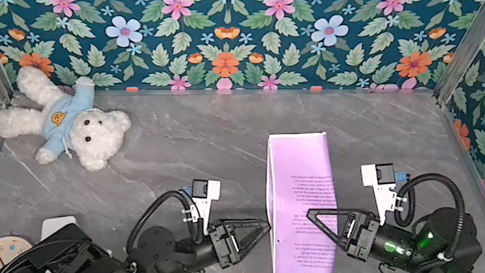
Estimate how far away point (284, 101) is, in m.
1.218
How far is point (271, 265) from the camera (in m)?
0.721
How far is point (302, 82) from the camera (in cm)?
124.1
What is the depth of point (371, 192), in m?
0.680
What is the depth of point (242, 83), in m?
1.245
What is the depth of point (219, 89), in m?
1.257
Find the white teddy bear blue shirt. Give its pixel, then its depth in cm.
(66, 120), 105.3 cm
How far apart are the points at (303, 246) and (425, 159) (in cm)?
54.5
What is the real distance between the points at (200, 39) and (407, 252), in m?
0.700
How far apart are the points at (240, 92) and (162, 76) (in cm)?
21.8
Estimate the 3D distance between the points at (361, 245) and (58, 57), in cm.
85.6
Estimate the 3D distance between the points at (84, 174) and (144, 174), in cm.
13.6
